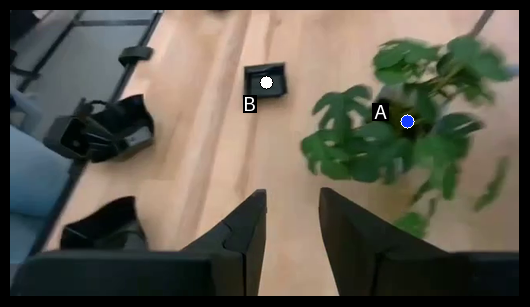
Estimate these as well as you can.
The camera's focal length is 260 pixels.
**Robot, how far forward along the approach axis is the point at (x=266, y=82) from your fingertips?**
0.296 m

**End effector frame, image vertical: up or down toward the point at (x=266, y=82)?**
up

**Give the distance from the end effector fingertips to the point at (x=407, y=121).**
0.183 m

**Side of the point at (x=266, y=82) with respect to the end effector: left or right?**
left

